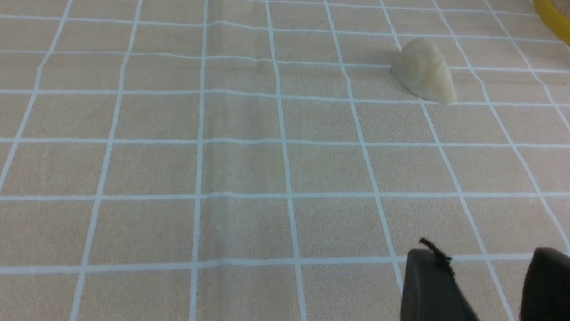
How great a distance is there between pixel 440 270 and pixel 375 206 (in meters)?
0.167

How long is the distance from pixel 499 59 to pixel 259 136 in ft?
0.715

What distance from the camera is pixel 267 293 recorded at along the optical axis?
0.225m

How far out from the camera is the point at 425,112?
33.1cm

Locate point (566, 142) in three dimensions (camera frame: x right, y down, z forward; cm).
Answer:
(18.7, -1.2, 32.9)

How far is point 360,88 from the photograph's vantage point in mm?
341

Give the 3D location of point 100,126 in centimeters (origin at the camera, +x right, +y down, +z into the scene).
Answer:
(-10.5, -1.9, 28.6)

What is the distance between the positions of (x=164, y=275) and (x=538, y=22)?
1.293 feet

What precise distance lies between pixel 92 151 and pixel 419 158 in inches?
7.39

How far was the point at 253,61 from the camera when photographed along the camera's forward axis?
347 mm

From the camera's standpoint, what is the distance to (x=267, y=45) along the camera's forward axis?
36.4cm

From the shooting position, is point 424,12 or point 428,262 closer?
point 428,262

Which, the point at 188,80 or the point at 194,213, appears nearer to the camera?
the point at 194,213

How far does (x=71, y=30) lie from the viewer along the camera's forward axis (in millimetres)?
345

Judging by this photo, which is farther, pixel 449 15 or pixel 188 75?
pixel 449 15

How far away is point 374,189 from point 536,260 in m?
0.169

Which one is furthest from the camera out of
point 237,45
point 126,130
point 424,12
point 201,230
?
point 424,12

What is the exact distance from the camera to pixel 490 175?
0.296 meters

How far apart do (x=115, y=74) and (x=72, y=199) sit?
10.3 centimetres

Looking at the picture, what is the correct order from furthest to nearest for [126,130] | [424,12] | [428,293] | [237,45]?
[424,12] → [237,45] → [126,130] → [428,293]

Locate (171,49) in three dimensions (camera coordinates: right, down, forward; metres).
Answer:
(-0.078, -0.077, 0.346)

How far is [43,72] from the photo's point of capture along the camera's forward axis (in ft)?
1.024

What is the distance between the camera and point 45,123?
11.12 inches
